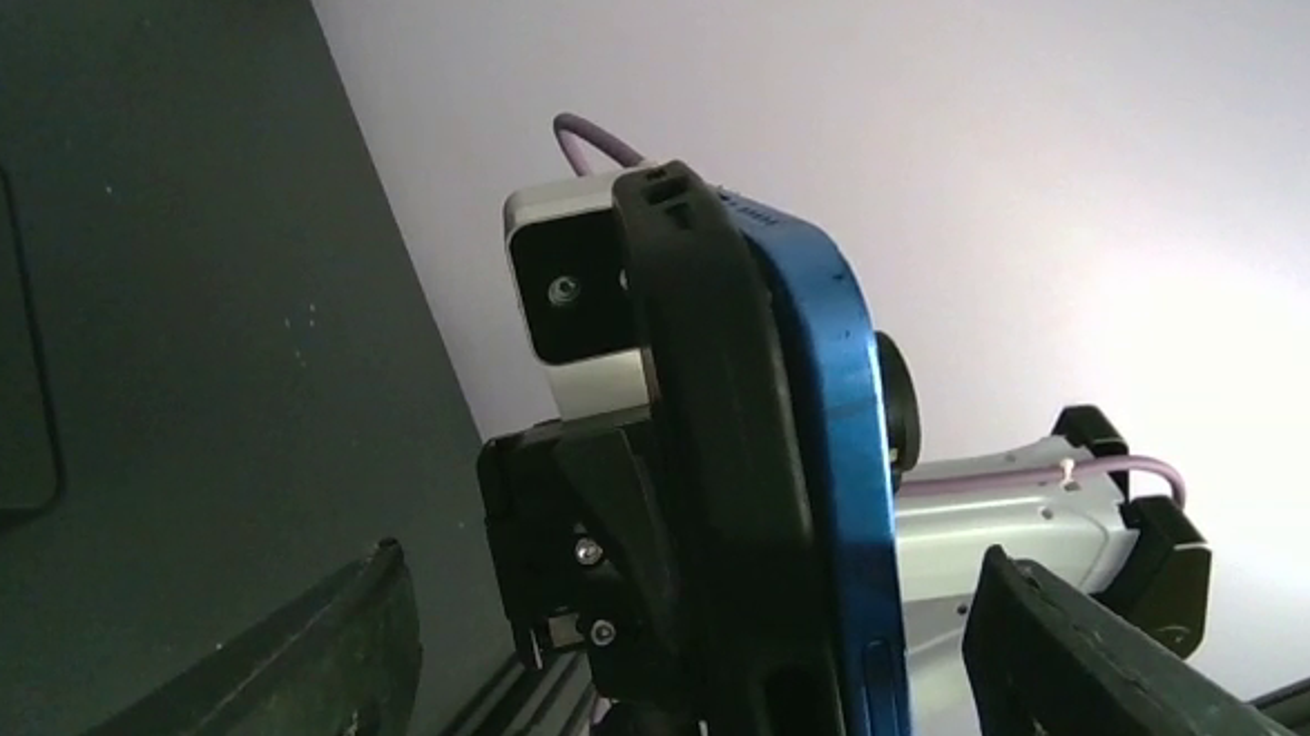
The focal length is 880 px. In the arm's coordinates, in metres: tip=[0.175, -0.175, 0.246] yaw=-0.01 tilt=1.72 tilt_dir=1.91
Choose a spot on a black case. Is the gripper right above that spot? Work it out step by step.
Black case: pixel (757, 601)
Spot straight below the gripper: (693, 604)
Offset right in the image: about 0.003 m
Offset up in the image: about 0.000 m
Image right, in the arm's axes = (cos(yaw), sin(yaw)) = (cos(-0.01), sin(-0.01)) = (1.000, -0.010)
Image up, in the arm's axes = (-sin(yaw), cos(yaw)) = (0.010, 1.000)
Move = offset right * image right + offset up * image up = 0.003 * (1.000, -0.010) + 0.000 * (0.010, 1.000) = (0.003, 0.000) m
Goal = tip + move = (0.175, -0.175) + (0.003, 0.000) = (0.178, -0.175) m
Length of the move = sqrt(0.003^2 + 0.000^2) = 0.003 m
Lined up (within 0.02 m)? 0.003 < 0.02, so yes
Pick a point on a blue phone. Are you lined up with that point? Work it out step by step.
Blue phone: pixel (822, 315)
Spot straight below the gripper: (693, 604)
Offset right in the image: about -0.024 m, ignoring height (the point only appears right of the landing spot because of the viewpoint)
Offset up in the image: about -0.006 m, ignoring height (the point only appears above the landing spot because of the viewpoint)
Image right, in the arm's axes = (cos(yaw), sin(yaw)) = (cos(-0.01), sin(-0.01)) = (1.000, -0.010)
Image up, in the arm's axes = (-sin(yaw), cos(yaw)) = (0.010, 1.000)
Move = offset right * image right + offset up * image up = -0.024 * (1.000, -0.010) + (-0.006) * (0.010, 1.000) = (-0.024, -0.006) m
Goal = tip + move = (0.175, -0.175) + (-0.024, -0.006) = (0.151, -0.181) m
Length of the move = sqrt((-0.024)^2 + (-0.006)^2) = 0.025 m
Lined up (within 0.02 m)? 0.025 >= 0.02, so no
